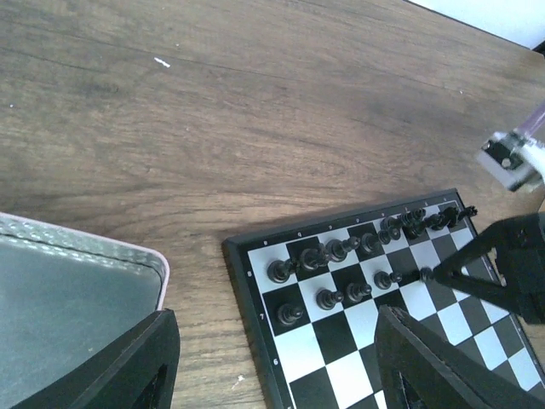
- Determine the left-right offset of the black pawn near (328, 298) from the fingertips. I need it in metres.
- 0.039 m to the right
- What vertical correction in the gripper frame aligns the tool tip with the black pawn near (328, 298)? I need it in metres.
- 0.099 m down
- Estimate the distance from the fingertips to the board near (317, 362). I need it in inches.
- around 6.7 in
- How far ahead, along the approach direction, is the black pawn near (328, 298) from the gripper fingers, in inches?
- around 5.2 in
